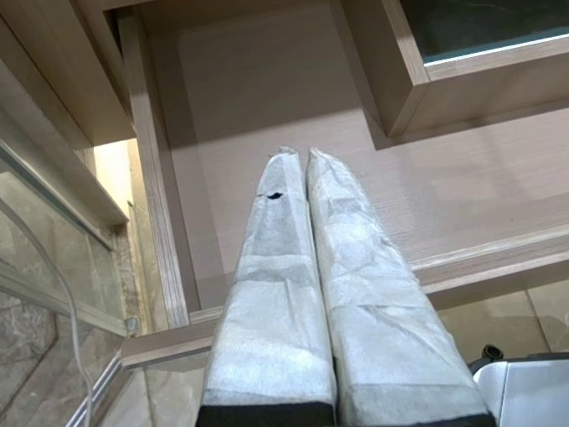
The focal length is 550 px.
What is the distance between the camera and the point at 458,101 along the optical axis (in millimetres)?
559

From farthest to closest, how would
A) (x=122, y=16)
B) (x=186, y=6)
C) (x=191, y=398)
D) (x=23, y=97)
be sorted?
(x=191, y=398), (x=186, y=6), (x=122, y=16), (x=23, y=97)

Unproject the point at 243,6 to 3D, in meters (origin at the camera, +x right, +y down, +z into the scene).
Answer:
(-0.049, -0.239, 0.607)

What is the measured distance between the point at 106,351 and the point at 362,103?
45.3 cm

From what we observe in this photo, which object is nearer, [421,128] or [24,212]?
[24,212]

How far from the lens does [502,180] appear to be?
605 millimetres

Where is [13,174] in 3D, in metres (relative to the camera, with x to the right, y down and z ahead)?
(-0.234, -0.033, 0.444)

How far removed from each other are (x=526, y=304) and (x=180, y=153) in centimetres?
55.3

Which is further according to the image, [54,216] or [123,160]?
[123,160]

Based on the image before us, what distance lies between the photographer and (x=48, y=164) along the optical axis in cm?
52.3

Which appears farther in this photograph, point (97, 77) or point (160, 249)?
point (97, 77)

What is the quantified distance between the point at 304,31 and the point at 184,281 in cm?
34.7

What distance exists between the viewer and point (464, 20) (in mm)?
686

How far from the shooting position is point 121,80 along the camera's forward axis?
52.7cm

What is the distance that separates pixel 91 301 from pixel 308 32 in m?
0.399

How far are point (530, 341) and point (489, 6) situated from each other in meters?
0.471

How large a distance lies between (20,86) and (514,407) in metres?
0.543

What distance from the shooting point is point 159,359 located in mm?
355

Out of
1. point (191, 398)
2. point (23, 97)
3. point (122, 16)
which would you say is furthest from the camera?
point (191, 398)

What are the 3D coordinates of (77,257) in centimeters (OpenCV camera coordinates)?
(-23.1, 4.9, 58.1)

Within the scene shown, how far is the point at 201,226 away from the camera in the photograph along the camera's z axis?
0.562 meters

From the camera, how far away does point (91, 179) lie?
59.6 centimetres

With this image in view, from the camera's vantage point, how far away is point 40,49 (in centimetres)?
44.7
